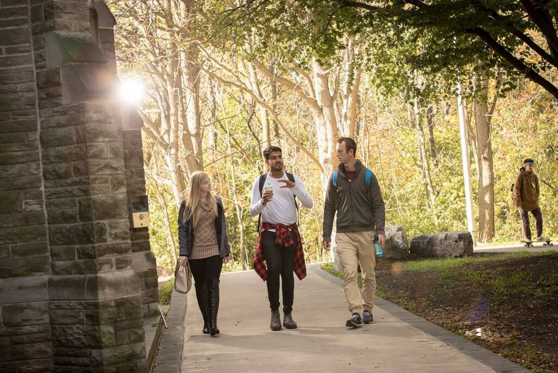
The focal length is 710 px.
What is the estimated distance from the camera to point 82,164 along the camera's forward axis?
6457mm

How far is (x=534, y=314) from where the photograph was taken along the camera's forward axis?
8484 mm

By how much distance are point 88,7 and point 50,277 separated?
2556mm

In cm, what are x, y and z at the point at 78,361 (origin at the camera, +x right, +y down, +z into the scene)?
(-181, 159, 641)

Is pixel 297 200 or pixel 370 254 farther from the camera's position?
pixel 297 200

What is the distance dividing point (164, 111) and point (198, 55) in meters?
3.85

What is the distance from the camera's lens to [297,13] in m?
11.7

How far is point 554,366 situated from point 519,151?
23114 mm

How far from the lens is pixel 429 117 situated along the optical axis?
35.6 meters

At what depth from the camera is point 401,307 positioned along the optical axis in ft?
31.6

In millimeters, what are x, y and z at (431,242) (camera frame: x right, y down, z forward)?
(3664, 1352, 16969)

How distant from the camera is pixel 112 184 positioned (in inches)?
259

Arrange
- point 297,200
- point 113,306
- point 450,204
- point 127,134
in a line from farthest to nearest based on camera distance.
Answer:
point 450,204, point 297,200, point 127,134, point 113,306

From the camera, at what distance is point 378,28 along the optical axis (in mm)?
10938

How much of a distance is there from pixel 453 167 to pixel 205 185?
29544mm

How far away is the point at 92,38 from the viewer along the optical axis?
6.63 m

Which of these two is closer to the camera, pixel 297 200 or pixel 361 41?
pixel 361 41

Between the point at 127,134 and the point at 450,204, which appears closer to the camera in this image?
the point at 127,134

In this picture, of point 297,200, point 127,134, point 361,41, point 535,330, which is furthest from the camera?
point 297,200

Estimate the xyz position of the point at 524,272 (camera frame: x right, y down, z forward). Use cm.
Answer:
(394, 139, 1138)

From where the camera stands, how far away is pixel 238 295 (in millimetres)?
11914

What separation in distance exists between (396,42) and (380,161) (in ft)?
74.2

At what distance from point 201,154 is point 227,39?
10.9 meters
